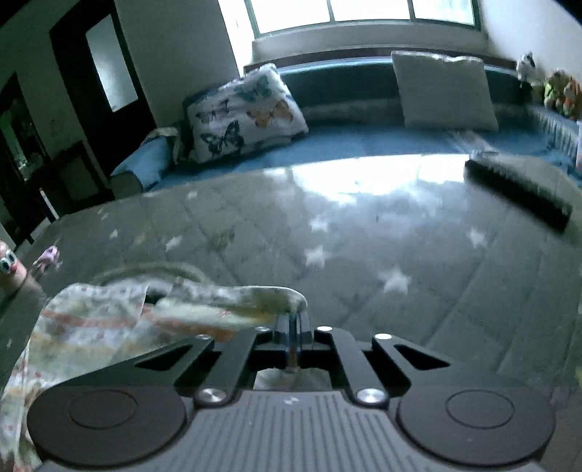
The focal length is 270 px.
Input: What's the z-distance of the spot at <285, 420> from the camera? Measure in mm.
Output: 48 mm
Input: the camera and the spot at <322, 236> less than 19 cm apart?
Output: Nope
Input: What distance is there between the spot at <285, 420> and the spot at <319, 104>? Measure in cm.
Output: 169.1 cm
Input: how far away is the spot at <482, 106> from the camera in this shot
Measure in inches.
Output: 43.0 in
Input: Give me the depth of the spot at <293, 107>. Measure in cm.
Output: 135.0 cm
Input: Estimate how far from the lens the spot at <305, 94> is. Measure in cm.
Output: 143.3 cm
